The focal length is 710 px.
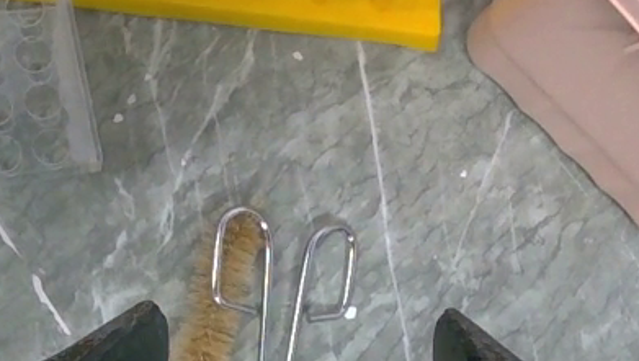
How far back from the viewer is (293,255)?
347 millimetres

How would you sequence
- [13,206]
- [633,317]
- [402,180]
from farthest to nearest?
[633,317]
[402,180]
[13,206]

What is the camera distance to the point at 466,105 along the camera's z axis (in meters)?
0.39

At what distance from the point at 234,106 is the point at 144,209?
2.60 inches

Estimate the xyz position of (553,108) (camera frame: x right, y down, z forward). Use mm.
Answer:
(120, -36, 363)

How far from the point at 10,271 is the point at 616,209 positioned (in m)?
0.33

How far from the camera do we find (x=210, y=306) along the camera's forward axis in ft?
1.06

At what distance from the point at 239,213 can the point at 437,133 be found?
0.385 feet

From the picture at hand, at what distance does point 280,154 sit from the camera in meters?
0.35

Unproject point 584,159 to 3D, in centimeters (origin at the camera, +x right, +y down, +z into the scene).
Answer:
(14.4, -1.1, 38.3)

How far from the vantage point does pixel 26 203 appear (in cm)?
31.2

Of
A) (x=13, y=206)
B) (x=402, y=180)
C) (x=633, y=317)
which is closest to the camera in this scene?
(x=13, y=206)

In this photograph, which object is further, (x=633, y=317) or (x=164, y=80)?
(x=633, y=317)

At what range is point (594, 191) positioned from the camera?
0.41 meters

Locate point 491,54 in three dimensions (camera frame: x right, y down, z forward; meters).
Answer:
(0.087, -0.064, 0.364)

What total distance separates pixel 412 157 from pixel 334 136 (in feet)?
0.15

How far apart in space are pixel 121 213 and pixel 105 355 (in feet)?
0.74

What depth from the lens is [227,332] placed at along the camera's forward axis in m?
0.33

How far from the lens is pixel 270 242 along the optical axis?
0.34m

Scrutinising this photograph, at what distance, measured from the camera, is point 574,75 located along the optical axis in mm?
322

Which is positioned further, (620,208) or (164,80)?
(620,208)

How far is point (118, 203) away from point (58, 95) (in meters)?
0.05

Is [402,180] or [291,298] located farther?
[402,180]
